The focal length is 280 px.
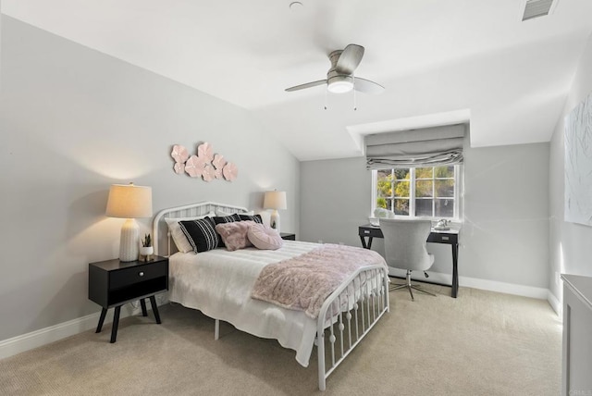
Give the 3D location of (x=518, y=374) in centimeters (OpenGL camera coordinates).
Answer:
(159, -126, -204)

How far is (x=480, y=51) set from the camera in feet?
8.40

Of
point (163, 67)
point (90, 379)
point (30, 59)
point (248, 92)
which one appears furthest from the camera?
point (248, 92)

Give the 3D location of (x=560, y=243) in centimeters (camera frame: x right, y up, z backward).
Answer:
(285, -49, -307)

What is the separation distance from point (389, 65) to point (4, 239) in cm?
365

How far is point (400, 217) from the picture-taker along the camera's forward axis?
14.9ft

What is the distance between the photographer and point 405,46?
2.52m

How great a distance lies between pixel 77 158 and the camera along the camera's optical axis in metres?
2.57

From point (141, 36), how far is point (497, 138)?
13.8 ft

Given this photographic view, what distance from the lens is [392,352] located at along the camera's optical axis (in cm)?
229

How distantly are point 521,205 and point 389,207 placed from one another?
5.60 feet

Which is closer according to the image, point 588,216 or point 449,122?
point 588,216

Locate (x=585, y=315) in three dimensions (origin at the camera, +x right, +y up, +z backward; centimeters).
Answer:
(109, -44, -108)

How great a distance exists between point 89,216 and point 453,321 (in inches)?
145

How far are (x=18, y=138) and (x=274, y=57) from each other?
223 centimetres

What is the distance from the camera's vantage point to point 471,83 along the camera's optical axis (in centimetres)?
303

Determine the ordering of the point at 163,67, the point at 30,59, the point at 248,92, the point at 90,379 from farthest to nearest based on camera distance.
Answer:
the point at 248,92 → the point at 163,67 → the point at 30,59 → the point at 90,379

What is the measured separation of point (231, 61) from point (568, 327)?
313 centimetres

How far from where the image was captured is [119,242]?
9.20 feet

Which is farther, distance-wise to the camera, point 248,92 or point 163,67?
point 248,92

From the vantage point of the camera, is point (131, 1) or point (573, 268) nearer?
point (131, 1)

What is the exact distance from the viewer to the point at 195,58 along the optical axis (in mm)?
2820

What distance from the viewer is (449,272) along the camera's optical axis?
162 inches
